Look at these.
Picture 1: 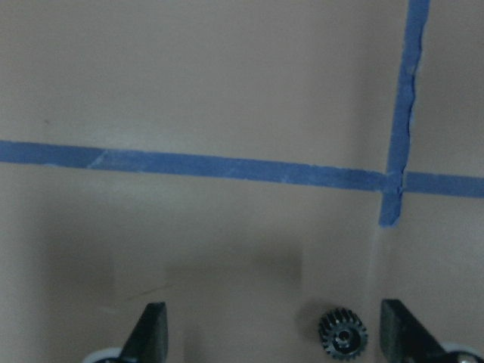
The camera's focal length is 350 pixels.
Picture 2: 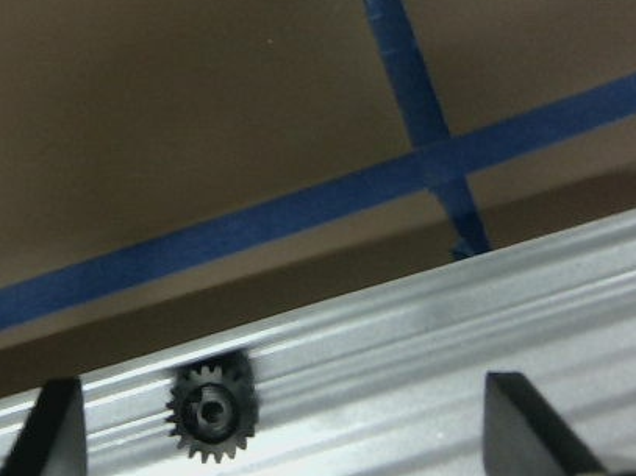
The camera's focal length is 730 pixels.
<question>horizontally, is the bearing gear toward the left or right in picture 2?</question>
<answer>Left.</answer>
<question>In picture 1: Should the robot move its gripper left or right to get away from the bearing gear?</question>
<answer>Left.</answer>
